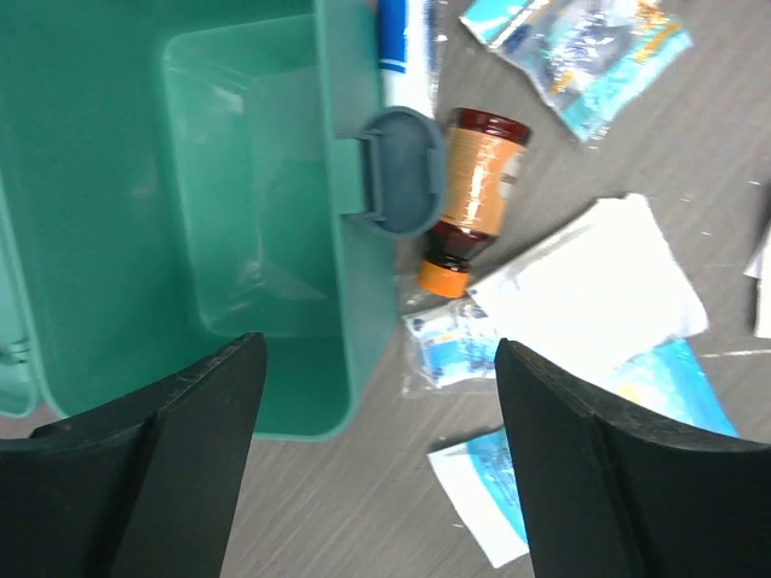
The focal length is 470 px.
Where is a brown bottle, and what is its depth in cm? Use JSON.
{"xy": [486, 147], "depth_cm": 24.0}
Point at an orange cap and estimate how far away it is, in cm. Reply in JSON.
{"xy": [448, 283], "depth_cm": 26.5}
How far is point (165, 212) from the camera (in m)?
0.310
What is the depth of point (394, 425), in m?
0.329
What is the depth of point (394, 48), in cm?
24.8
